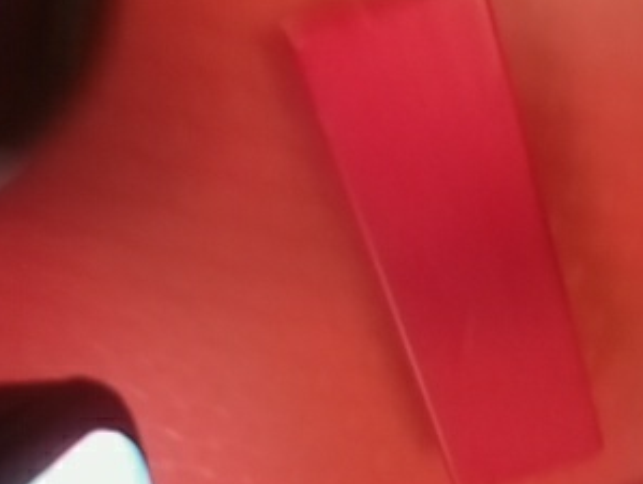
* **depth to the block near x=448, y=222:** 4.8 inches.
